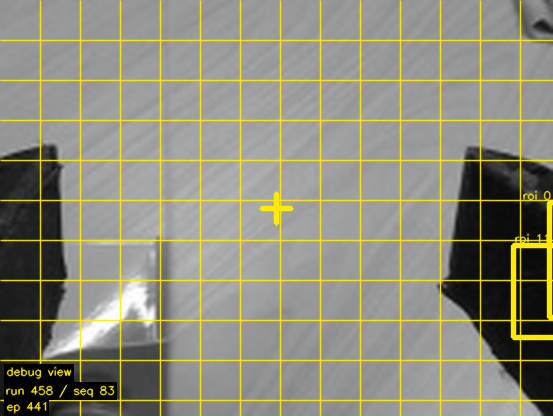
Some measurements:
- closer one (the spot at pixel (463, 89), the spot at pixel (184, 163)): The spot at pixel (184, 163)
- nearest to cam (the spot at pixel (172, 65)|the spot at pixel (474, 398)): The spot at pixel (474, 398)
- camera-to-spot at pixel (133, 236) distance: 30.5 cm
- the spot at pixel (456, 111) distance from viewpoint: 38.9 cm
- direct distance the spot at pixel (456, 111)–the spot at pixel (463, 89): 2.0 cm
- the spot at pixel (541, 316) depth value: 8.5 cm
